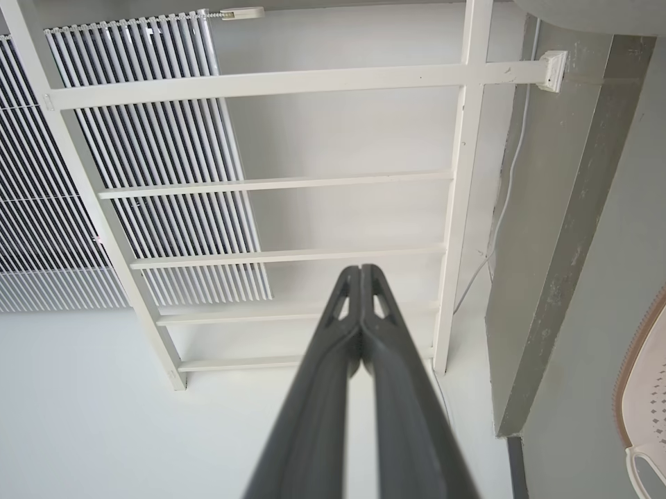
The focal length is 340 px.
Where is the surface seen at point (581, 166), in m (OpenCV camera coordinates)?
(0.457, -0.152, 0.595)

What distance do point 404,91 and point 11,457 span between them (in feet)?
5.632

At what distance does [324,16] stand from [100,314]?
1234mm

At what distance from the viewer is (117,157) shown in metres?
0.860

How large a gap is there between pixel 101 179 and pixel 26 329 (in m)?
0.816

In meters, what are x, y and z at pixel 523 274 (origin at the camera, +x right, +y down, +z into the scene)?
(0.479, 0.064, 0.830)

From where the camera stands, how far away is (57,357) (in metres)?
1.225

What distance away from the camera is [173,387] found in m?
1.133

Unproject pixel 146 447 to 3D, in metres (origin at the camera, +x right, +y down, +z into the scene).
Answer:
(-0.600, 0.638, 1.101)

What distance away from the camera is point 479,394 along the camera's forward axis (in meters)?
1.073

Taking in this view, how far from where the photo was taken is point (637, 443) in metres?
0.414

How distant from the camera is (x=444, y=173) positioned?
758 mm

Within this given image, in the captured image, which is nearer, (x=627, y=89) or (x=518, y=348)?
(x=627, y=89)

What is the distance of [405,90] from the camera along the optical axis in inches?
35.71

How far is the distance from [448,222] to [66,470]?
4.662 ft

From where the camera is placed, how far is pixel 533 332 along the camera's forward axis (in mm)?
810

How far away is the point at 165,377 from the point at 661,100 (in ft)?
4.714

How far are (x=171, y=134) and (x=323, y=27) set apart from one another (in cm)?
46.0

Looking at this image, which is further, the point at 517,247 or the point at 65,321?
the point at 65,321

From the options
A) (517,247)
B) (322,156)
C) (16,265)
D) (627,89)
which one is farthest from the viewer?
(16,265)

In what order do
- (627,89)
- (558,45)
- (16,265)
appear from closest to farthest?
(627,89), (558,45), (16,265)

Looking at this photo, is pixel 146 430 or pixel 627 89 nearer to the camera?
pixel 627 89

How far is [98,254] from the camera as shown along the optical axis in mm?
1164
